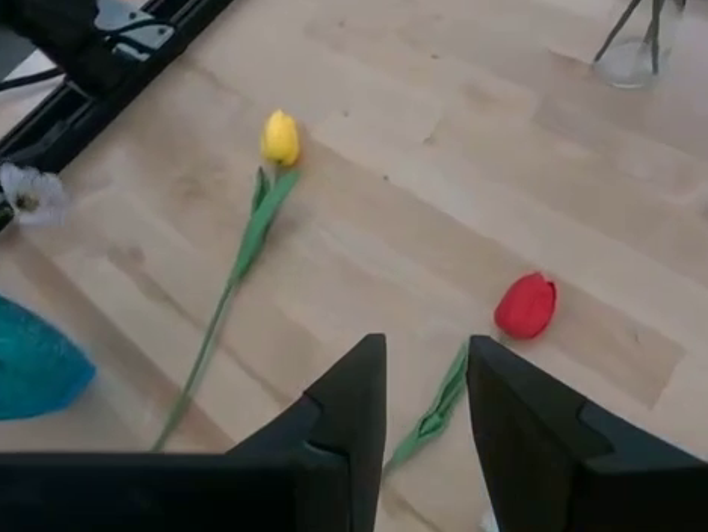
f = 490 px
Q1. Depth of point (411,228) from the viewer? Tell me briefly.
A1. Somewhere near 392 mm.

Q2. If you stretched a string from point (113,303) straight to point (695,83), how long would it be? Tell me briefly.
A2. It comes to 525 mm.

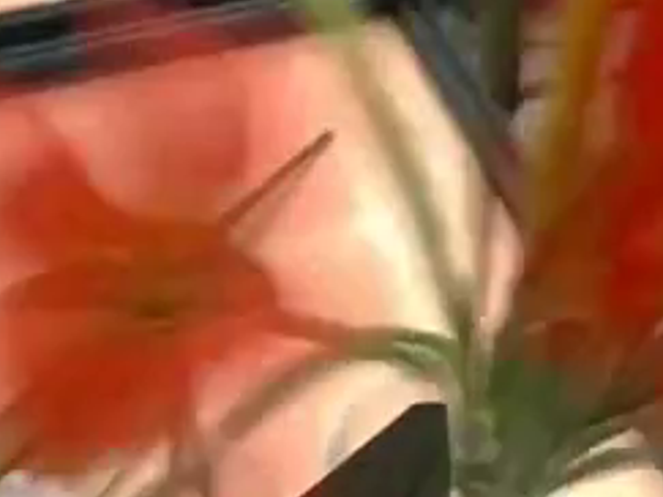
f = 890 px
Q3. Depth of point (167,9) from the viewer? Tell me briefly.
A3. Somewhere near 583 mm.

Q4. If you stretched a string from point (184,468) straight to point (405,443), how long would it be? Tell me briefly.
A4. It comes to 264 mm.

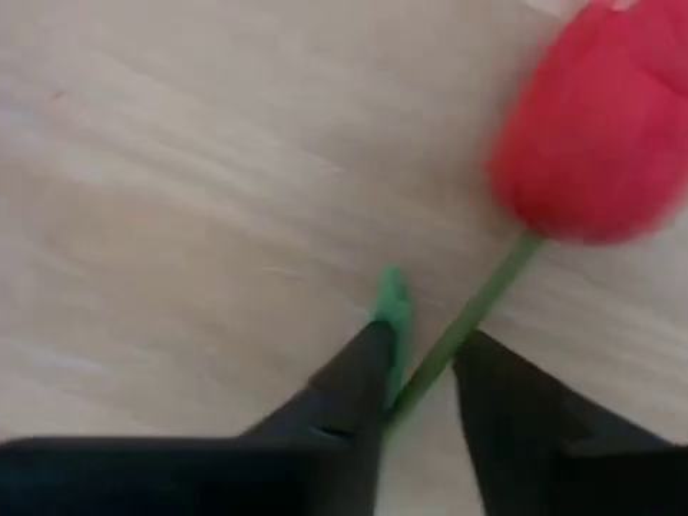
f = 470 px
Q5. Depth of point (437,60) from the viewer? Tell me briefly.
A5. Somewhere near 84 mm.

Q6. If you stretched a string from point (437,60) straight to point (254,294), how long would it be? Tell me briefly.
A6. It comes to 56 mm.

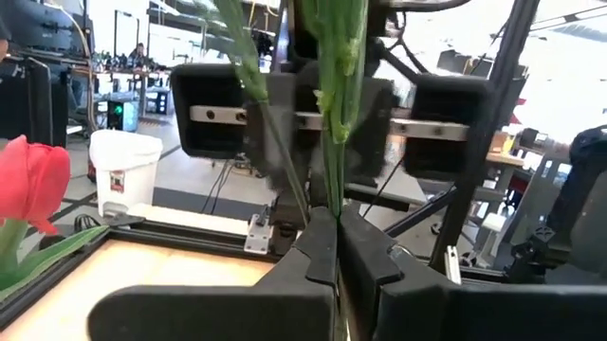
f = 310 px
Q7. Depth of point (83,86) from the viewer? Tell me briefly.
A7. Somewhere near 3703 mm.

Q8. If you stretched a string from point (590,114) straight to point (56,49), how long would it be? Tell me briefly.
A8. It comes to 5747 mm.

